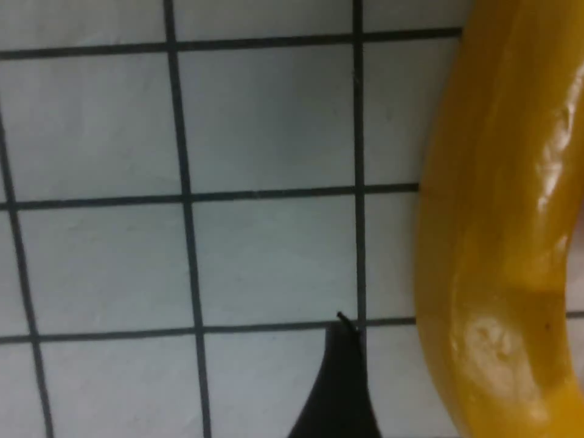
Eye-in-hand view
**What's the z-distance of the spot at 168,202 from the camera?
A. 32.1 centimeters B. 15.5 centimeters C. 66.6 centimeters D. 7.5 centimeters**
B

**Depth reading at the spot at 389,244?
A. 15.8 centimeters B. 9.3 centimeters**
A

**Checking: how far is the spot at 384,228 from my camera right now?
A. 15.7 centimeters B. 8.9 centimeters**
A

